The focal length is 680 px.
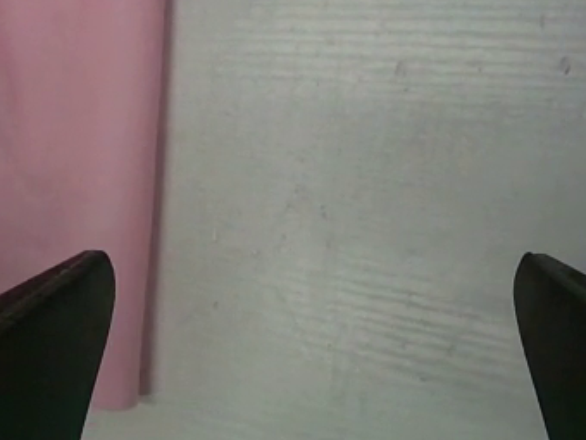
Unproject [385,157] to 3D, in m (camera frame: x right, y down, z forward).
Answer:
(0.032, -0.022, 0.233)

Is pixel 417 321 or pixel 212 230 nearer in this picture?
pixel 417 321

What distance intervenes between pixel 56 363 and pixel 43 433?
12mm

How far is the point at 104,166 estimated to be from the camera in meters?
0.278

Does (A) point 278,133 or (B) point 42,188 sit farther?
(B) point 42,188

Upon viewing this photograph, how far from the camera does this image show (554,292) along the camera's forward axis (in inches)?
4.78

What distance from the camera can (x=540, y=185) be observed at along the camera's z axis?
214 millimetres

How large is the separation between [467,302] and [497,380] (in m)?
0.027

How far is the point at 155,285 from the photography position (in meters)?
0.275

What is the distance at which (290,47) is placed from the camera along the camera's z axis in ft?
0.791

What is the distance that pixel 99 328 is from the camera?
144 millimetres

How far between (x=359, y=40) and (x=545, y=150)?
0.073 metres

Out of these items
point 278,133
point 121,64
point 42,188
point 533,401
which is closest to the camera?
point 533,401

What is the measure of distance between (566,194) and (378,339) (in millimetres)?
81

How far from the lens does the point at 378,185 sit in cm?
23.5

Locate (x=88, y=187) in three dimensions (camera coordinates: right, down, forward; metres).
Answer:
(-0.084, -0.014, 0.282)

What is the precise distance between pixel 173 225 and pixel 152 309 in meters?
0.036

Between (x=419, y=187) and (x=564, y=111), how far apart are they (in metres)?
0.052

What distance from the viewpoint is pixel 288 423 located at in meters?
0.259

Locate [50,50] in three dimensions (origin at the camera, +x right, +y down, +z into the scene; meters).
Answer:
(-0.101, -0.071, 0.281)

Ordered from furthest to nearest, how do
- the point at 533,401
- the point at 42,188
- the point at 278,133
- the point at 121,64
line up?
1. the point at 42,188
2. the point at 121,64
3. the point at 278,133
4. the point at 533,401

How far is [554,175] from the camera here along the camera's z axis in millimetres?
212

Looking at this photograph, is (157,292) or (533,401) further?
(157,292)
